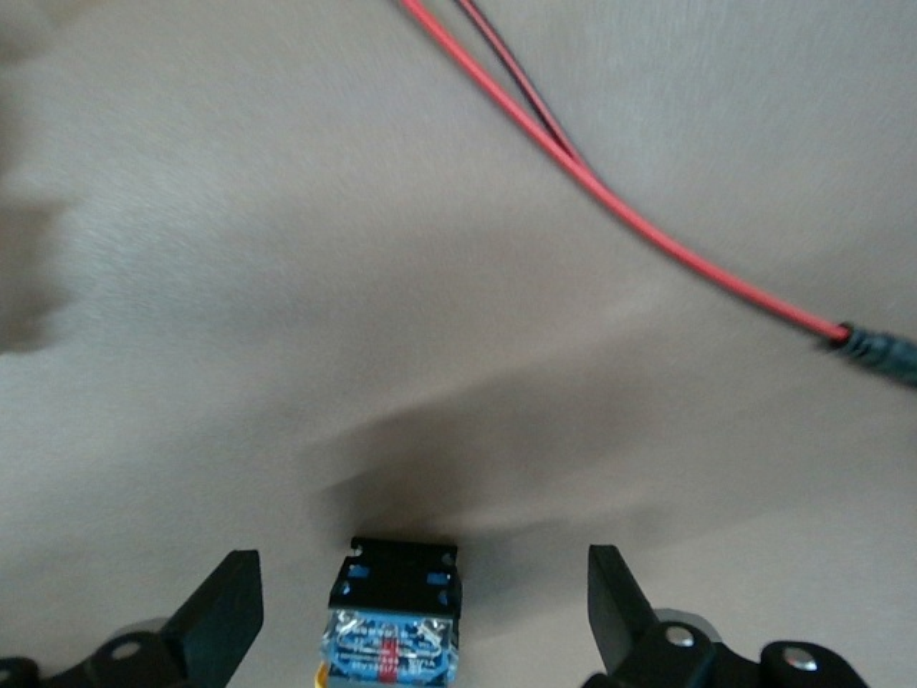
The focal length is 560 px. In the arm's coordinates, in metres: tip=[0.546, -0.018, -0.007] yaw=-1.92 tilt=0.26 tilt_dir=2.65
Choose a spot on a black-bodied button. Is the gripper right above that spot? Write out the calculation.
Black-bodied button: pixel (394, 611)
Where the gripper would land: (428, 560)
Offset right in the picture ≈ -0.006 m
Offset up in the picture ≈ 0.002 m
Picture right, in the arm's axes = (cos(yaw), sin(yaw)) = (cos(-1.92), sin(-1.92)) = (-0.342, -0.940)
Picture up, in the arm's axes = (-sin(yaw), cos(yaw)) = (0.940, -0.342)
Move = offset right × picture right + offset up × picture up = -0.006 × (-0.342, -0.940) + 0.002 × (0.940, -0.342) = (0.004, 0.005) m
Goal = tip + move = (0.546, -0.018) + (0.004, 0.005) = (0.550, -0.013) m
Length of the move = √(0.004² + 0.005²) = 0.006 m
Lined up (within 0.02 m)? 0.006 < 0.02, so yes
